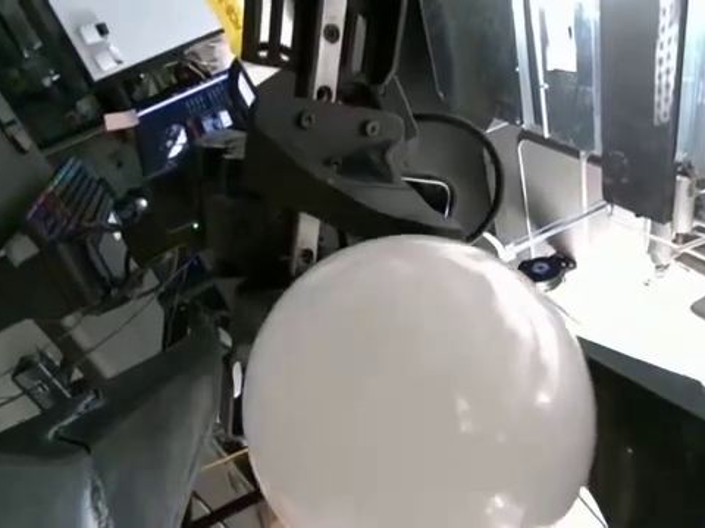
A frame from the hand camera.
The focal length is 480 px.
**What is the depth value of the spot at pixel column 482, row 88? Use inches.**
113.6 inches, roughly.

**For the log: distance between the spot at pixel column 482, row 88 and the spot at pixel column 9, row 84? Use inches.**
Best guess: 105.3 inches.

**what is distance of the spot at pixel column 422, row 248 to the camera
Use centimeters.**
It's about 8.3 centimeters away.

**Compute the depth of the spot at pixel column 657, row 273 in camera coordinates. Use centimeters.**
250.6 centimeters.

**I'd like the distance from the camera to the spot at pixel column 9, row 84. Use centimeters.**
Close to 250.7 centimeters.

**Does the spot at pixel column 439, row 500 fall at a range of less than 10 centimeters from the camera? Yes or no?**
yes

